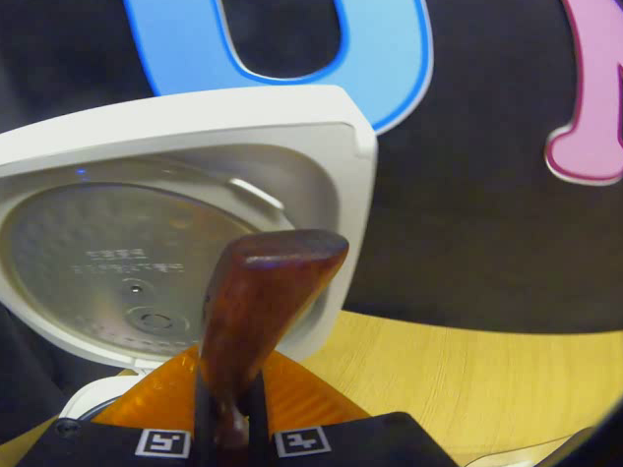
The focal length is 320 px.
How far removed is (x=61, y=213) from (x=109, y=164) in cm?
4.7

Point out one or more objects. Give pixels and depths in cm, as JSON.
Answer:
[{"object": "wooden spoon", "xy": [265, 298], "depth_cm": 7.7}]

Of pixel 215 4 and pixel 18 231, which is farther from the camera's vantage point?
pixel 215 4

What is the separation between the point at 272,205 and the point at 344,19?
199 mm

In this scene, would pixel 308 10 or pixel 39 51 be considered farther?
pixel 39 51

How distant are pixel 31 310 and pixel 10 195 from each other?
0.393ft

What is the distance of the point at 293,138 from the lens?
0.326ft

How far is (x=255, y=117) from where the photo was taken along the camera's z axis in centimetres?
9.5

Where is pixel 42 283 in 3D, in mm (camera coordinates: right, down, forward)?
(-165, 42, 143)

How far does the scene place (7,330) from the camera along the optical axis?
0.37 meters

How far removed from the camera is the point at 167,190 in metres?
0.11

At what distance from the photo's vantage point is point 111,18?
8.99 inches

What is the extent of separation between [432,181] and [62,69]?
0.51 meters

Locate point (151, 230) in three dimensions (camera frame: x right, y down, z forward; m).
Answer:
(-0.071, -0.001, 0.127)

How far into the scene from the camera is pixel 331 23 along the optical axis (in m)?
0.20

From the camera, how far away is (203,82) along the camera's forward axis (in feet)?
0.88

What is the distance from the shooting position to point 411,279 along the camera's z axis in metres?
0.40

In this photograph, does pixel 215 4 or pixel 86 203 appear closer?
pixel 86 203
